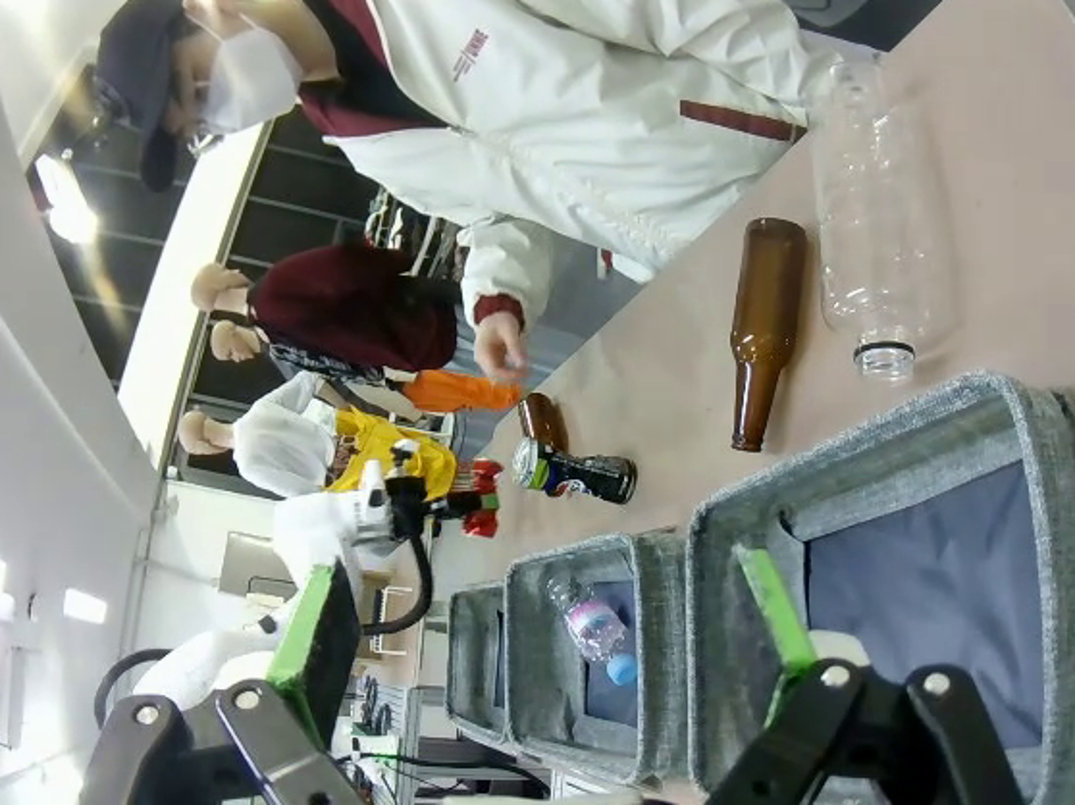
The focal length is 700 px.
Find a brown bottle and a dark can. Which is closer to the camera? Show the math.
Brown bottle: at (775, 243), depth ≈ 54.7 cm
Dark can: at (544, 468), depth ≈ 75.3 cm
Depths: 54.7 < 75.3
Closer: brown bottle
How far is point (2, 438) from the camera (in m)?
2.463
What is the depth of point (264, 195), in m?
5.261
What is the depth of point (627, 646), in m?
0.703
